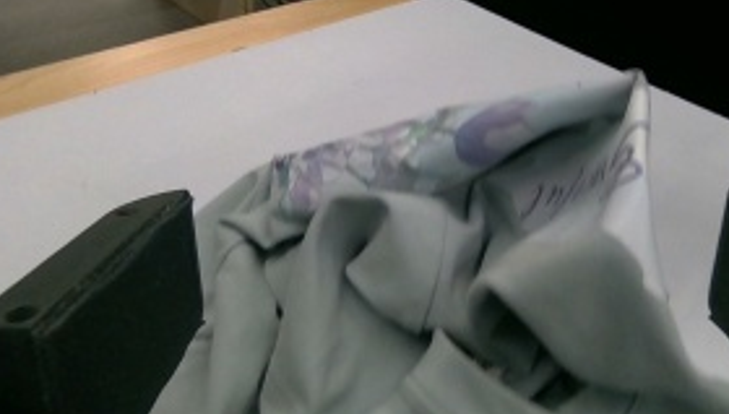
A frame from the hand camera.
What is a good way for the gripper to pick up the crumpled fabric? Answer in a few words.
Pinch a raised fold and lift gently.

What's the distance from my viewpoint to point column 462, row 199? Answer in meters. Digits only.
0.225

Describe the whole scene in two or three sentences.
A crumpled grayish-green piece of fabric with a purple printed design lies on a white tabletop. Dark gripper fingers are visible at the left and right edges of the view. A light wood-coloured edge runs along the far side of the table.

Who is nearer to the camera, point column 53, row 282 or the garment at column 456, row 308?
point column 53, row 282

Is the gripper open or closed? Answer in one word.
Open

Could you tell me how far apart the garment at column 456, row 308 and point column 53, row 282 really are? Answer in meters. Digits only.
0.153

